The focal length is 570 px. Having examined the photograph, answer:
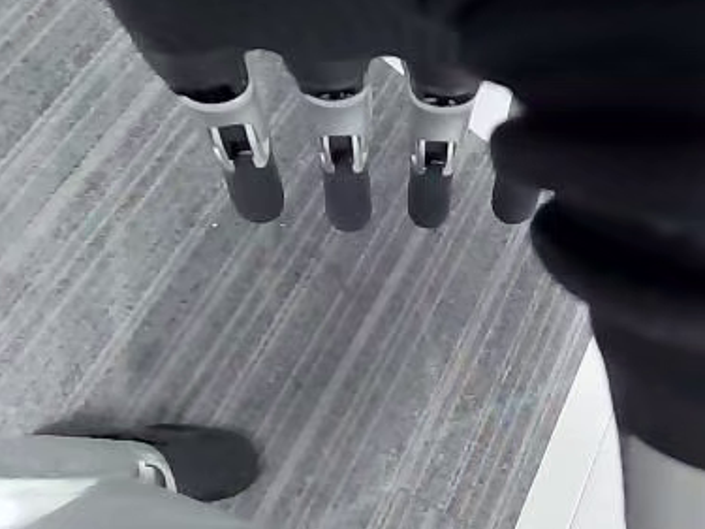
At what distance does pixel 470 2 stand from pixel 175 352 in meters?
0.56

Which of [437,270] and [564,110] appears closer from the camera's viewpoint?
[564,110]

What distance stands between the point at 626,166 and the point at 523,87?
0.02 metres

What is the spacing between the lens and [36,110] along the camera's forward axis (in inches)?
22.82

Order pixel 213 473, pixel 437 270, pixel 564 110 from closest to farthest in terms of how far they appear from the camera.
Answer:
pixel 564 110, pixel 213 473, pixel 437 270

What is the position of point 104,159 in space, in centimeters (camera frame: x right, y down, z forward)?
(-22.6, -9.9, 58.6)

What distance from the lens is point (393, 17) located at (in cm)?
7.5

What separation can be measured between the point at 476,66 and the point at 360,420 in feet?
1.86

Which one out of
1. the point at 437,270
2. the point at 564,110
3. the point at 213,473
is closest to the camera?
the point at 564,110

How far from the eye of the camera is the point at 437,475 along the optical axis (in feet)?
2.02

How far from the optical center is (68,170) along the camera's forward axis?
0.58 m

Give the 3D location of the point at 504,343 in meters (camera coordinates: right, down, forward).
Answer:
(0.179, 0.093, 0.652)

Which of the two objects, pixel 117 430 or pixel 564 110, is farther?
pixel 117 430

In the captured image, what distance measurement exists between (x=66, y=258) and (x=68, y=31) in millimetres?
216

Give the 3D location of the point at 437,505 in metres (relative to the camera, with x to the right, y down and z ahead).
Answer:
(0.092, 0.260, 0.612)

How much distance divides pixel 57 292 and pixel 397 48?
1.810 ft

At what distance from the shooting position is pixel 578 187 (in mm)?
58

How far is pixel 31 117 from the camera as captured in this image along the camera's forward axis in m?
0.58

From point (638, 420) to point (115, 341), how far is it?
56.2cm

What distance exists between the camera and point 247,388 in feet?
1.92

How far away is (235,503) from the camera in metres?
0.57

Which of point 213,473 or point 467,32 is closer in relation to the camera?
point 467,32

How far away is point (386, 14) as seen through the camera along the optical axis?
75 millimetres
